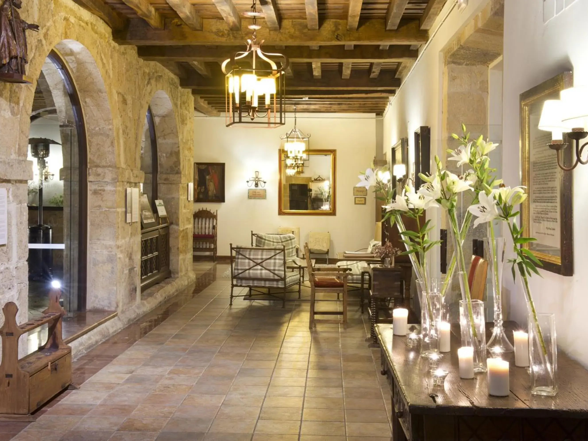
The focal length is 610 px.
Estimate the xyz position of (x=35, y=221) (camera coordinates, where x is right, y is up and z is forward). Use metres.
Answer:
(-2.62, -0.01, 6.19)

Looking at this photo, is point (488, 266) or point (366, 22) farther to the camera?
point (366, 22)

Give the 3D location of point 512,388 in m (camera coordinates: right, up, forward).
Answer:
(0.80, -0.62, 2.27)

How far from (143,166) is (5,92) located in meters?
5.04

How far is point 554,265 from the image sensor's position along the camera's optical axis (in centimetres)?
299

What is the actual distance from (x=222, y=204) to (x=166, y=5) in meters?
7.63

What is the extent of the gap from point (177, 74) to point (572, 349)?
23.3 feet

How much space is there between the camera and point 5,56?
3.81m

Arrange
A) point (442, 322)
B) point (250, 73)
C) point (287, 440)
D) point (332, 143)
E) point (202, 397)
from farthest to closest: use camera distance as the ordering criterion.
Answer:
point (332, 143)
point (250, 73)
point (202, 397)
point (287, 440)
point (442, 322)

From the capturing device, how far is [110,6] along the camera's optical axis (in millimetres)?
5916

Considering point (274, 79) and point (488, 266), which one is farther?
point (274, 79)

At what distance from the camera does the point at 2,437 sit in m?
3.51

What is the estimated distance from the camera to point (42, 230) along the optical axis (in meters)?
6.19

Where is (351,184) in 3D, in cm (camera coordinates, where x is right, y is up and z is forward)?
(122, 77, 1313)

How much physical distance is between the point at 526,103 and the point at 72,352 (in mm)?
4057

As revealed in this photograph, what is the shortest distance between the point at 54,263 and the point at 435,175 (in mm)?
4732

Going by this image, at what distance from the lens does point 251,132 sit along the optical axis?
1327 cm

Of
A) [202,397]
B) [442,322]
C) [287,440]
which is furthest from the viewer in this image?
[202,397]

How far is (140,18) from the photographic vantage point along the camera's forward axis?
6.32 meters

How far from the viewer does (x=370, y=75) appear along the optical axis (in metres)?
9.32

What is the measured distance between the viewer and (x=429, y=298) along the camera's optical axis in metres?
2.77

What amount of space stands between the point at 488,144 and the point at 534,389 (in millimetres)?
962

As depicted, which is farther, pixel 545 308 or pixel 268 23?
pixel 268 23
